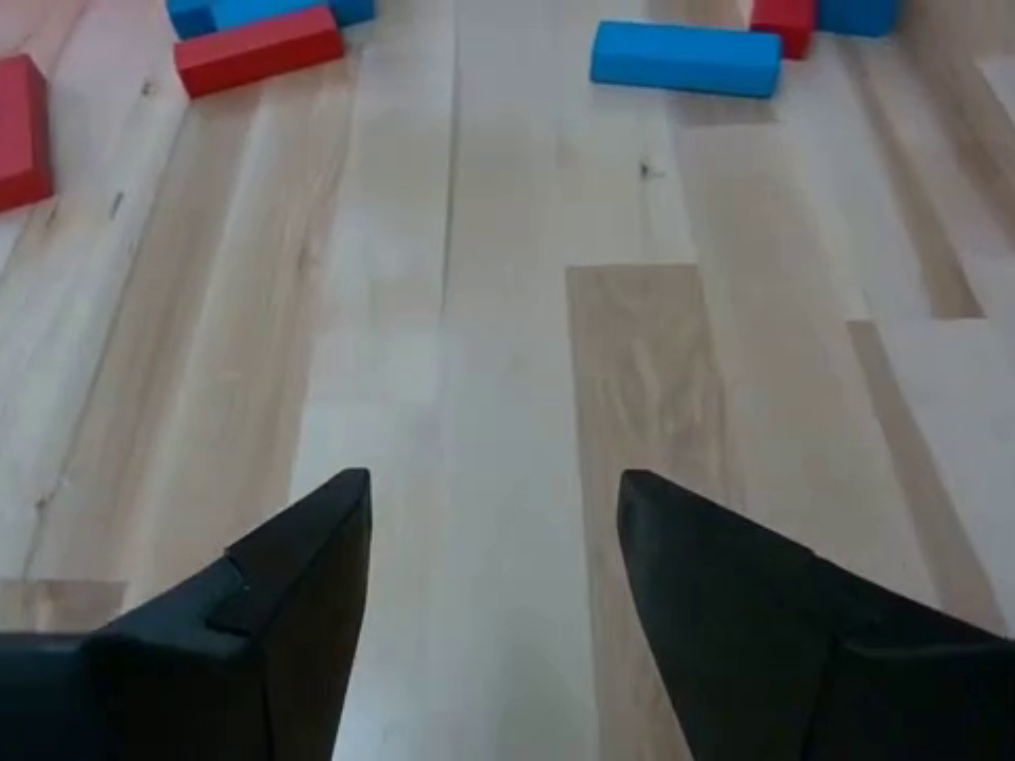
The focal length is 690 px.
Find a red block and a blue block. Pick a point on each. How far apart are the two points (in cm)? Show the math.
Red block: at (9, 168), depth ~ 27.8 cm
Blue block: at (698, 60), depth ~ 27.7 cm
Gap in the image plane ~ 28.5 cm
Depth gap = 27.8 - 27.7 = 0.1 cm
Distance = sqrt(gap in the image plane**2 + depth gap**2) = sqrt(28.5**2 + 0.1**2) = 28.5 cm
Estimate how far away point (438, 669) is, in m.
0.177
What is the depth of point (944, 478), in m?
0.193
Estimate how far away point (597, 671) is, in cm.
17.4
